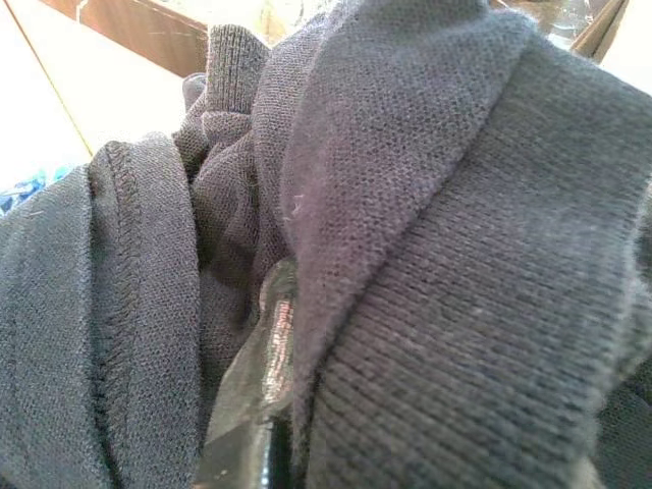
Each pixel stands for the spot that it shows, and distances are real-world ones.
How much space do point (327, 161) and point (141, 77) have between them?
23.46 inches

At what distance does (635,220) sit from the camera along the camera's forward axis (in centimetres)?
5.6

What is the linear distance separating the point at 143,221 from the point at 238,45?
55 millimetres

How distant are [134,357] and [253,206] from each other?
0.040 metres

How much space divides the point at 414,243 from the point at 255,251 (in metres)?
0.048

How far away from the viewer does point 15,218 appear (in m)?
0.096

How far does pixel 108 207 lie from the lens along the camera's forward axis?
0.095 m

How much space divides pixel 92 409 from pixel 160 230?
38 millimetres

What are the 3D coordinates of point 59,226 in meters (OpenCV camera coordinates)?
(-0.058, -0.003, 0.090)

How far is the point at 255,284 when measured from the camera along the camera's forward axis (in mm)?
92

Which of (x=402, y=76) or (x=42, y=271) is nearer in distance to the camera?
(x=402, y=76)

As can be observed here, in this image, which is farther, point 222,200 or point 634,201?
point 222,200

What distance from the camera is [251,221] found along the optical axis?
95mm

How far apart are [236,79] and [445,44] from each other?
64mm

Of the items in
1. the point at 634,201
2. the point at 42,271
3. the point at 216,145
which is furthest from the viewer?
the point at 216,145

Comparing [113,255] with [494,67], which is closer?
[494,67]

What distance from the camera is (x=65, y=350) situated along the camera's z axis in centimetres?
7.8

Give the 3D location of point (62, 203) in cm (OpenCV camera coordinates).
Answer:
(-6.1, -0.9, 9.4)

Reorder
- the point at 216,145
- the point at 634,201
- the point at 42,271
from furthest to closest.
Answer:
1. the point at 216,145
2. the point at 42,271
3. the point at 634,201

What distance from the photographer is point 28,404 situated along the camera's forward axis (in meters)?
0.076

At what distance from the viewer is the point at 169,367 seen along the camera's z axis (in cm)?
7.7

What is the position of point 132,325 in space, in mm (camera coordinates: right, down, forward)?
(-37, 16, 79)

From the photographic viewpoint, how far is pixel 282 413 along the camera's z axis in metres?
0.059
